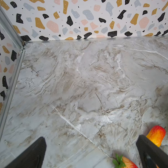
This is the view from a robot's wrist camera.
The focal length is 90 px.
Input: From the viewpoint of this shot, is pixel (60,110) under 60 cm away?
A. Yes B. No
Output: A.
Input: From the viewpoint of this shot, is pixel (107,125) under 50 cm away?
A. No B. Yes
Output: B.
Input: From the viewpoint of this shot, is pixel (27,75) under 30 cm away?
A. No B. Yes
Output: A.
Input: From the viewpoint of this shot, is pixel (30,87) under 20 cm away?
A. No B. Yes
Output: A.
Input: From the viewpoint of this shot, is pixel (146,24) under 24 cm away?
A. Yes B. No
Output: B.
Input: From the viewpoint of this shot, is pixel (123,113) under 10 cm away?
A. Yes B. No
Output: B.
